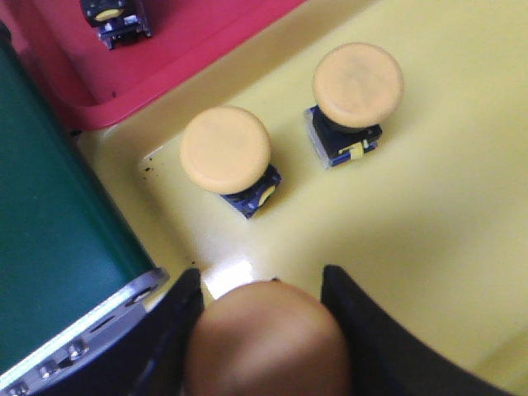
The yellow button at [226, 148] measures 0.038 m across.
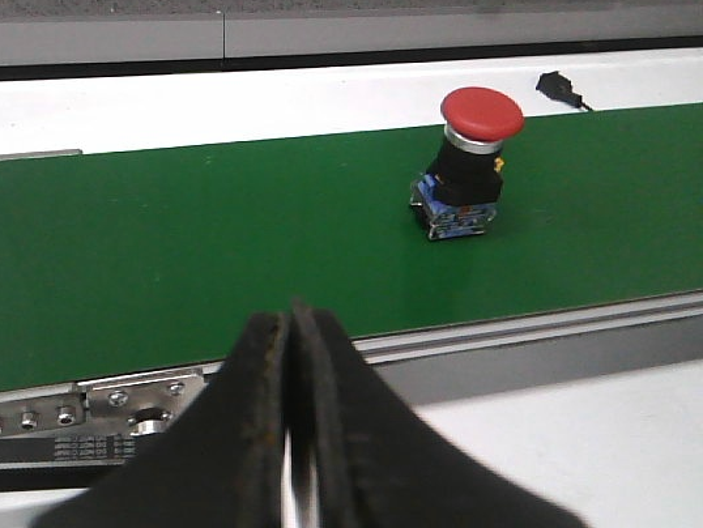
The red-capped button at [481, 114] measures 0.036 m across.
